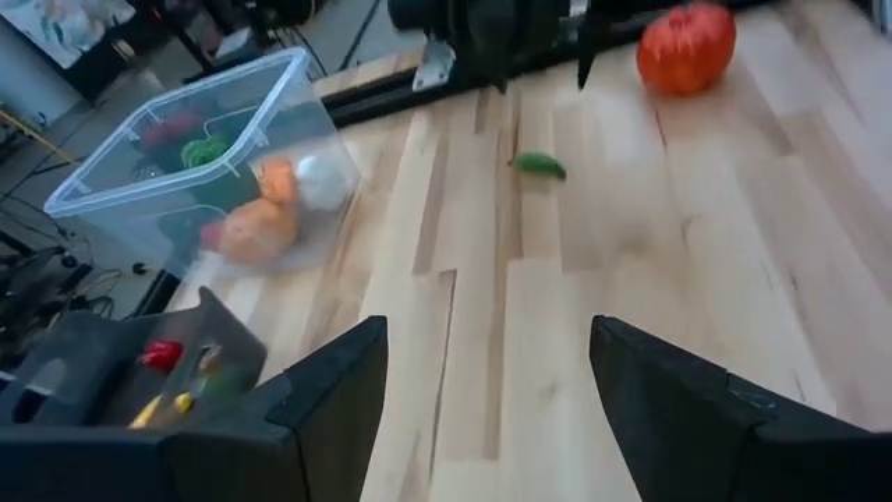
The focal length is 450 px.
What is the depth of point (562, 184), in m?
0.401
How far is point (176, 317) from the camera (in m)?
0.404
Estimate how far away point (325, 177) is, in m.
0.464
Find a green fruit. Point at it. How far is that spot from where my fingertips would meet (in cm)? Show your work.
Where the fingertips would meet: at (491, 334), depth ≈ 11.0 cm
Green fruit: at (534, 162), depth ≈ 41.9 cm
Forward = object depth − fingertip depth = 41.9 − 11.0 = 30.9 cm
Right of the fingertips ≈ 6.8 cm
Down from the fingertips ≈ -10.5 cm
Distance = √(forward² + right² + down²) = √(30.9² + 6.8² + (-10.5)²) = 33.3 cm
